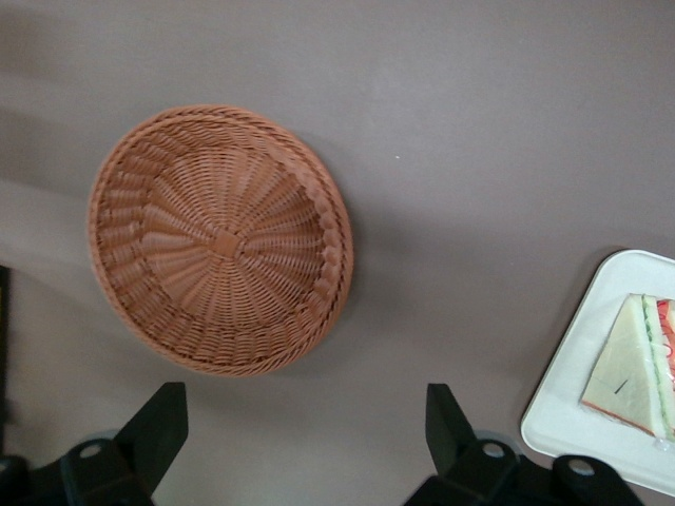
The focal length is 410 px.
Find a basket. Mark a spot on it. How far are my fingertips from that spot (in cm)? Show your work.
Where the fingertips would meet: at (309, 389), depth ≈ 16.3 cm
Basket: at (222, 232), depth ≈ 46.9 cm
Forward = object depth - fingertip depth = 46.9 - 16.3 = 30.6 cm
Right of the fingertips ≈ -12.4 cm
Down from the fingertips ≈ -8.2 cm
Straight-line distance = sqrt(forward^2 + right^2 + down^2) = sqrt(30.6^2 + (-12.4)^2 + (-8.2)^2) = 34.0 cm
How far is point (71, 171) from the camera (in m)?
0.488
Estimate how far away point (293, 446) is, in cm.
54.6
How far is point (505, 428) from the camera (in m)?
0.500
